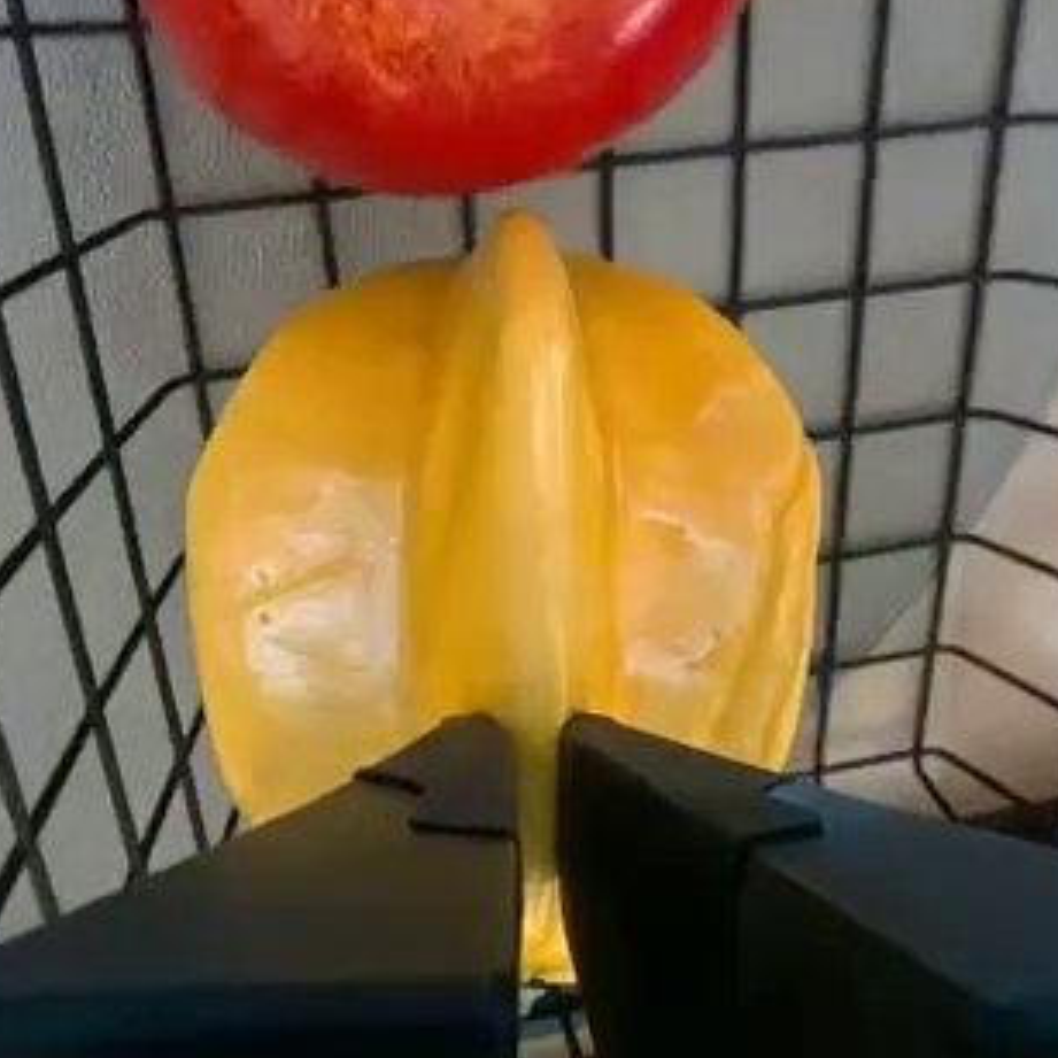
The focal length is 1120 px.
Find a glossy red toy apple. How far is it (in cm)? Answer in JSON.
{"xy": [429, 74], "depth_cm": 12.4}
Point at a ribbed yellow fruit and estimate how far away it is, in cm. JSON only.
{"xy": [504, 497], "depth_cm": 10.7}
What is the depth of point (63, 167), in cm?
18.4
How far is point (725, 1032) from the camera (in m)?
0.058
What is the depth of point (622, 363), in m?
0.125
